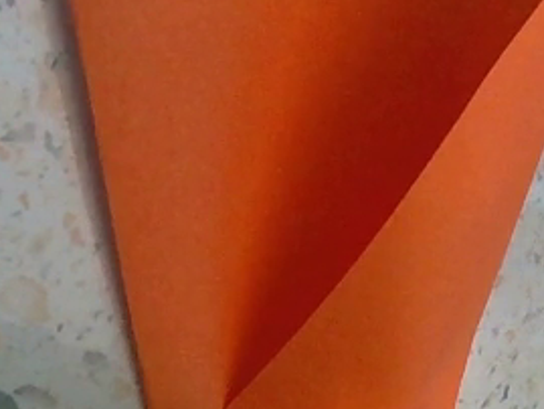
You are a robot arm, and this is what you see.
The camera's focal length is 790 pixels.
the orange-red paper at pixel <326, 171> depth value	9.3 cm
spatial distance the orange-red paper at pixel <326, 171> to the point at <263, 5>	2.1 cm
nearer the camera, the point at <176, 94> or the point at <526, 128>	the point at <176, 94>
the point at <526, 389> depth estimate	15.6 cm
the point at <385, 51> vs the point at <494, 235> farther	the point at <494, 235>
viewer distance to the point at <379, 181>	9.8 cm
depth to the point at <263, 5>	8.2 cm
